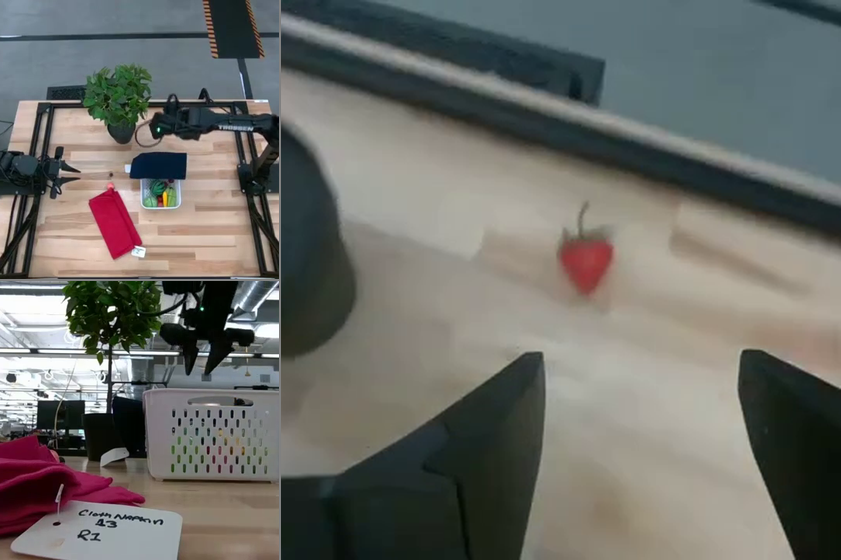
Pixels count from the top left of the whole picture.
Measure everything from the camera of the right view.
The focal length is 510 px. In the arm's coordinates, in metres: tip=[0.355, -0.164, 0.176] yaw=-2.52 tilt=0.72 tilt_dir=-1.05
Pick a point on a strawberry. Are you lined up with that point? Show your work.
Strawberry: at (586, 260)
Where the gripper would land if lowered vertically: (584, 431)
Error right in the picture ≈ -0.001 m
Error up in the picture ≈ 0.099 m
Picture right, in the arm's axes = (cos(yaw), sin(yaw)) = (cos(-2.52), sin(-2.52)) = (-0.813, -0.582)
Picture up, in the arm's axes = (-sin(yaw), cos(yaw)) = (0.582, -0.813)
Move = error right · picture right + error up · picture up = -0.001 · (-0.813, -0.582) + 0.099 · (0.582, -0.813) = (0.058, -0.080) m
New position = tip + move = (0.355, -0.164) + (0.058, -0.080) = (0.413, -0.244) m
Length of the move = √(0.058² + (-0.080)²) = 0.099 m
Lined up (within 0.02 m)? 0.099 ≥ 0.02, so no
